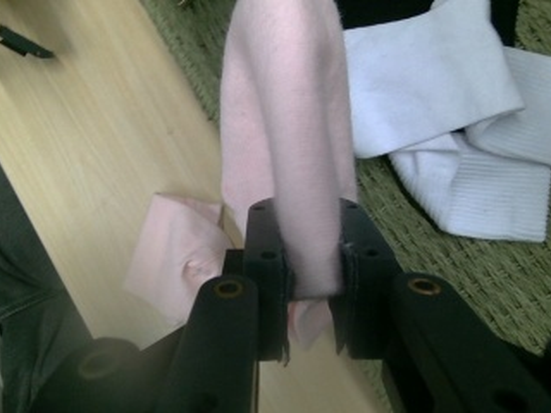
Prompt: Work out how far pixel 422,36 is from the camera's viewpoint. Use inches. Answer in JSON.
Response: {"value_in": 9.4}

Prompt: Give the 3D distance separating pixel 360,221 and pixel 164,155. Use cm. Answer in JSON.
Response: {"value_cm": 23.5}

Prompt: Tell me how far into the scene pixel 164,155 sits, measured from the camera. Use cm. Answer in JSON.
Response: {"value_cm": 29.8}

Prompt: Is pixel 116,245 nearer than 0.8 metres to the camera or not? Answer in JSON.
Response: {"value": true}

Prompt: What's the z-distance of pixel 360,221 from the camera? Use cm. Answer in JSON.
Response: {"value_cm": 9.6}

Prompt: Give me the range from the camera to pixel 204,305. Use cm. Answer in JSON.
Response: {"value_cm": 6.7}

